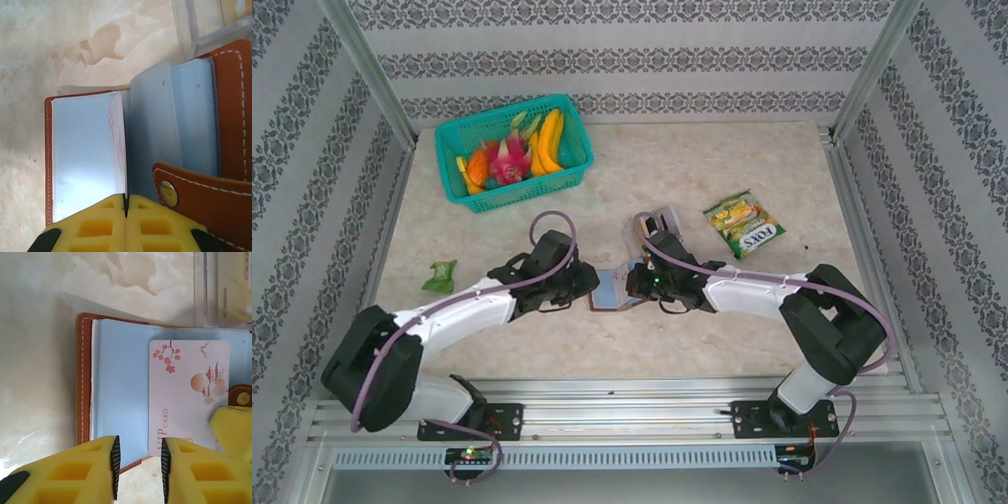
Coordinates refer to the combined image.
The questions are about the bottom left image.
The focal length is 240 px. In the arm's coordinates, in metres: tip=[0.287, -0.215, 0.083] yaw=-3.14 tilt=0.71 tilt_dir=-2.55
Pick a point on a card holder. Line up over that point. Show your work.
Card holder: at (84, 378)
Spot straight below the gripper: (88, 415)
Offset right in the picture: about -0.002 m
Offset up in the picture: about 0.022 m
Picture right, in the arm's axes = (cos(yaw), sin(yaw)) = (cos(-3.14), sin(-3.14)) = (-1.000, -0.002)
Picture up, in the arm's axes = (-sin(yaw), cos(yaw)) = (0.002, -1.000)
Move = offset right * picture right + offset up * picture up = -0.002 * (-1.000, -0.002) + 0.022 * (0.002, -1.000) = (0.002, -0.022) m
New position = tip + move = (0.287, -0.215) + (0.002, -0.022) = (0.289, -0.237) m
Length of the move = sqrt(0.002^2 + (-0.022)^2) = 0.022 m
Lined up already (within 0.02 m)? 0.022 >= 0.02, so no
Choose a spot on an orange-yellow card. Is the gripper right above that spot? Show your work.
Orange-yellow card: at (251, 276)
Spot straight below the gripper: (88, 415)
Offset right in the picture: about 0.133 m
Offset up in the picture: about 0.097 m
Picture right, in the arm's axes = (cos(yaw), sin(yaw)) = (cos(-3.14), sin(-3.14)) = (-1.000, -0.002)
Picture up, in the arm's axes = (-sin(yaw), cos(yaw)) = (0.002, -1.000)
Move = offset right * picture right + offset up * picture up = 0.133 * (-1.000, -0.002) + 0.097 * (0.002, -1.000) = (-0.133, -0.097) m
New position = tip + move = (0.287, -0.215) + (-0.133, -0.097) = (0.154, -0.312) m
Length of the move = sqrt((-0.133)^2 + (-0.097)^2) = 0.165 m
Lined up (within 0.02 m)? 0.165 >= 0.02, so no
